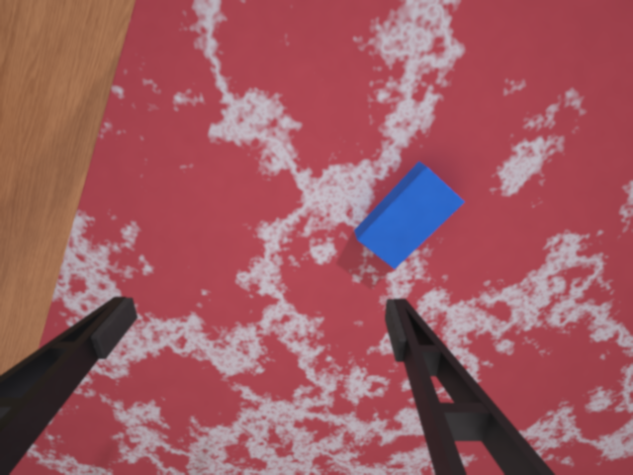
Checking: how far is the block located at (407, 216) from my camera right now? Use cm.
About 26.6 cm.
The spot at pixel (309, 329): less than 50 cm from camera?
Yep.
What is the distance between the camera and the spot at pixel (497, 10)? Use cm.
Somewhere near 23.2 cm.
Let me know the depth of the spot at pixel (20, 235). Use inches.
The camera is 51.5 in from the spot at pixel (20, 235).
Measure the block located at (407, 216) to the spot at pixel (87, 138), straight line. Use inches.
That's roughly 50.2 in.
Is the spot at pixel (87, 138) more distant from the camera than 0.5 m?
Yep.
